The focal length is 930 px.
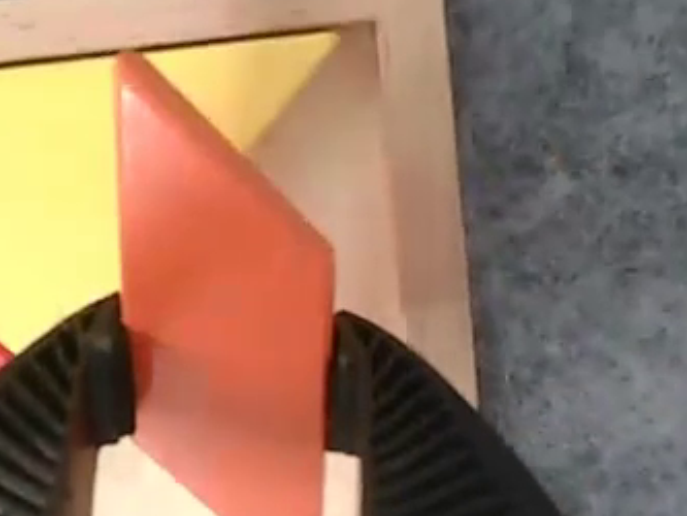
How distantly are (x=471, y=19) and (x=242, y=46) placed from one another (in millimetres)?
35

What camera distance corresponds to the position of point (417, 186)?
14.5cm

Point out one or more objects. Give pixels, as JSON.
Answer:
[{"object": "orange parallelogram", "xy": [211, 209]}]

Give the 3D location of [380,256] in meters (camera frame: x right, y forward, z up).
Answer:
(0.006, 0.151, 0.000)

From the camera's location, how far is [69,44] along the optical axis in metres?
0.142

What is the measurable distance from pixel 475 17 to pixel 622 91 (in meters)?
0.024

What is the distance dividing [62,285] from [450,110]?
0.068m

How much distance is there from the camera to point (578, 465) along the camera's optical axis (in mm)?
158

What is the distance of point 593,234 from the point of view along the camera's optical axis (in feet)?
0.488

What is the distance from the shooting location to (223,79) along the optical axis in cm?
14.2

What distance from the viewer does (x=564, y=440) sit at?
0.157 m

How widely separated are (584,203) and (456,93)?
25 millimetres

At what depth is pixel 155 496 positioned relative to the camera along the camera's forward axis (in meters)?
0.161

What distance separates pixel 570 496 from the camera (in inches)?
6.26

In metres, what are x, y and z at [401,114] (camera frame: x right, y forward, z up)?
(0.009, 0.143, 0.022)
